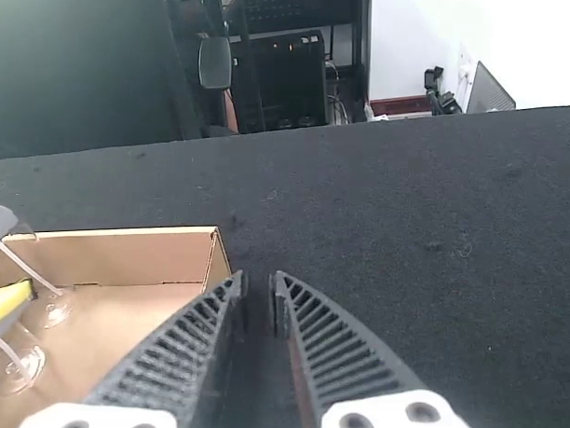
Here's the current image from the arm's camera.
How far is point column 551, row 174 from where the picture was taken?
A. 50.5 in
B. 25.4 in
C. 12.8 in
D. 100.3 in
C. 12.8 in
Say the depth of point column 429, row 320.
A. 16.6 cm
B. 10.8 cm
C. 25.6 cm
C. 25.6 cm
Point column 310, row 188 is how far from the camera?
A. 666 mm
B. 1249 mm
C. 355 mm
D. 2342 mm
C. 355 mm
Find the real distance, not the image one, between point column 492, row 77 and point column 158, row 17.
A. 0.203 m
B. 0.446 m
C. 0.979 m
C. 0.979 m
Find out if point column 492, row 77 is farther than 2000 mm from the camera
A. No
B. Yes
A. No
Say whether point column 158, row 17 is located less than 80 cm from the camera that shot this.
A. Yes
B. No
A. Yes
